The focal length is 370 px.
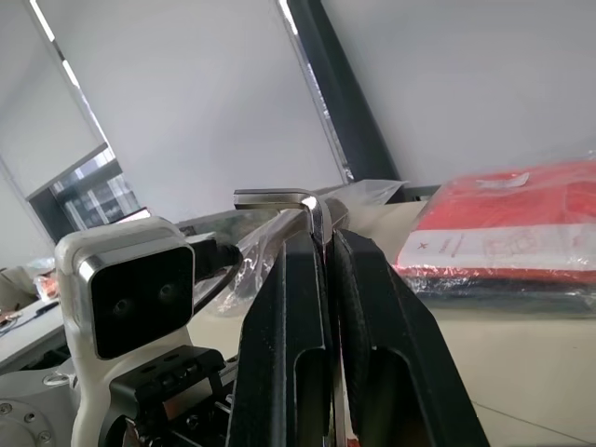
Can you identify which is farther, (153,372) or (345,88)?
(345,88)

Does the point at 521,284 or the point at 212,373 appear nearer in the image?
the point at 212,373

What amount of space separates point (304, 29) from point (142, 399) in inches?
33.62

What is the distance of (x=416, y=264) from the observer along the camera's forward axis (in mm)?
363

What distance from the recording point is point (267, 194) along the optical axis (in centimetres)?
10.7

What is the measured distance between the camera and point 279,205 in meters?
0.104

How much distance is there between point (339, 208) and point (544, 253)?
0.310m

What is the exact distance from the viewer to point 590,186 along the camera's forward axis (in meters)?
0.341

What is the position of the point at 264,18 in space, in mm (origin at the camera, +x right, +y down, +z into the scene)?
(-68, -490, 869)

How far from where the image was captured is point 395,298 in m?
0.067

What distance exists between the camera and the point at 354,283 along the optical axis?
7.0 cm

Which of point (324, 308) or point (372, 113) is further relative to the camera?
point (372, 113)

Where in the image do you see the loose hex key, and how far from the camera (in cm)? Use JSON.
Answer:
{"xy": [279, 197], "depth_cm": 10.4}

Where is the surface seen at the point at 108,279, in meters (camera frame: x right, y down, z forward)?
(-0.066, 0.021, 0.130)

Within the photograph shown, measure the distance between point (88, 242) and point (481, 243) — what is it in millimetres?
321

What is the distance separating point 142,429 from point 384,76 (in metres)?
0.809

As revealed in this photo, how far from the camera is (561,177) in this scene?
1.265ft

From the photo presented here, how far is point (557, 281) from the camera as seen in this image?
0.288 metres
